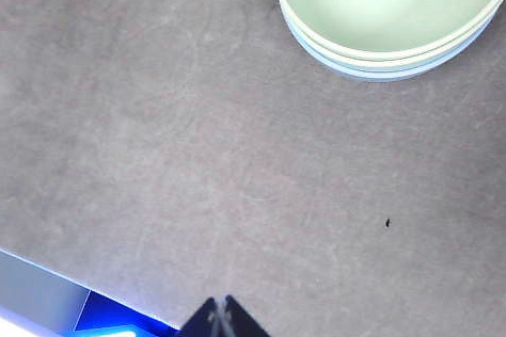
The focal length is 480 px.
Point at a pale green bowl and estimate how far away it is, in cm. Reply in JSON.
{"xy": [367, 11], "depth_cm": 34.8}
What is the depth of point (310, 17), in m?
0.320
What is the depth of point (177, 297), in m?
0.370
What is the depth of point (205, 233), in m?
0.368
